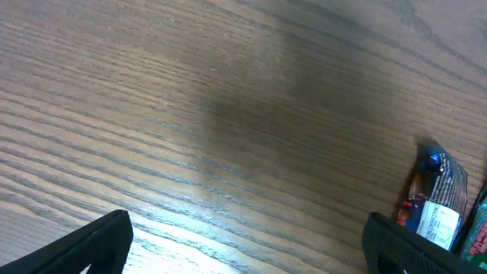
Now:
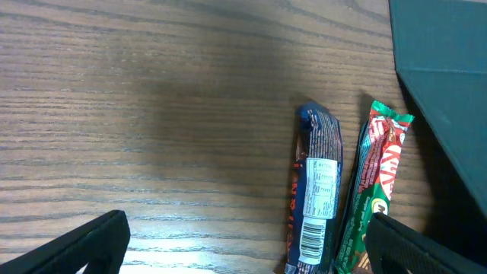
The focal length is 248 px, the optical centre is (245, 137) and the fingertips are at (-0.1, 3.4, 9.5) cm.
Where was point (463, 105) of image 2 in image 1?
out of view
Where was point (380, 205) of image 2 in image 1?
out of view
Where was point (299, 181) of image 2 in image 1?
[408, 221]
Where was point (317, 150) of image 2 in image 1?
[442, 197]
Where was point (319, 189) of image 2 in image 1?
[436, 237]
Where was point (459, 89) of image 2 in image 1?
out of view
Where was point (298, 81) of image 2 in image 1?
[428, 120]
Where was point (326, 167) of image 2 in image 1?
[447, 217]
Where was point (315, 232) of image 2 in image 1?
out of view
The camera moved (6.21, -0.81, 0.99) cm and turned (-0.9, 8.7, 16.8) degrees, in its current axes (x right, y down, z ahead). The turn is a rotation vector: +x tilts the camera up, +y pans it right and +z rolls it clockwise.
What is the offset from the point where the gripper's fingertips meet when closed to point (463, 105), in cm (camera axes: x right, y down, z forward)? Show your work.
Same point in image 1: out of view, so can't triangulate
Depth by eye ≈ 21.0 cm
Right of the camera ≈ 18.8 cm
Down from the camera ≈ -2.8 cm
Offset = (right, down, depth) - fingertips = (18.8, -2.8, 21.0) - (-0.1, 3.4, 9.5) = (18.9, -6.2, 11.5) cm
Would closing now pinch that exact spot? no
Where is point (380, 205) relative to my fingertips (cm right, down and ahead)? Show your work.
Same point in image 1: out of view, so can't triangulate
Depth by eye ≈ 17.6 cm
Right of the camera = (x - centre x) * depth / focal length = (380 - 245) * 17.6 / 248 = 9.6 cm
Down from the camera = (y - centre y) * depth / focal length = (205 - 137) * 17.6 / 248 = 4.8 cm
Offset = (right, down, depth) - fingertips = (9.6, 4.8, 17.6) - (-0.1, 3.4, 9.5) = (9.7, 1.4, 8.1) cm
Would closing now pinch that exact spot? no
